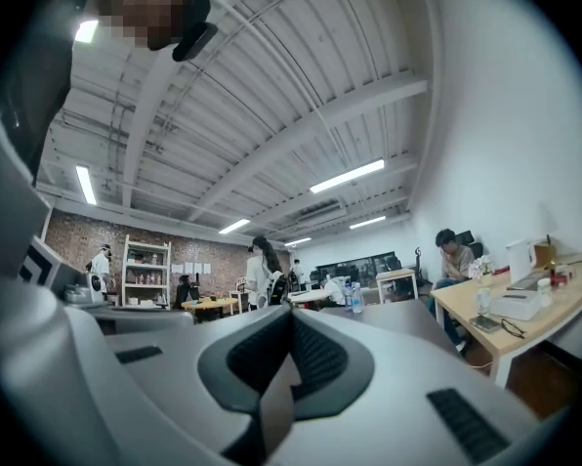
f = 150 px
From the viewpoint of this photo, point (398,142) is 7 feet away.
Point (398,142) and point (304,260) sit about 16 feet from each other.
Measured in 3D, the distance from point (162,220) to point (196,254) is 5 feet.
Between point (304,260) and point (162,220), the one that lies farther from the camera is point (304,260).
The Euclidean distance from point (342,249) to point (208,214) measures 15 feet.
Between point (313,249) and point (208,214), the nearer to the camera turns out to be point (208,214).
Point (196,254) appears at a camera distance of 13 feet.
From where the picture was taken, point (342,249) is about 17 feet away.
